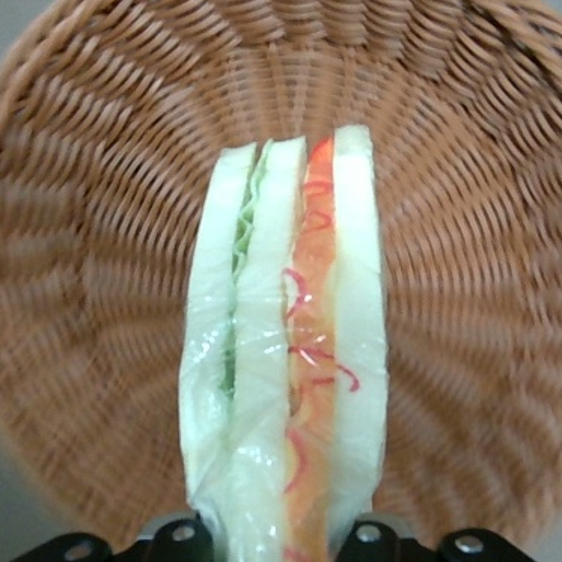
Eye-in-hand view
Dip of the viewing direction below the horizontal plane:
79 degrees
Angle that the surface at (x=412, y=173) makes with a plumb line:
87 degrees
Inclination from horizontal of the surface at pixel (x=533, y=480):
63 degrees
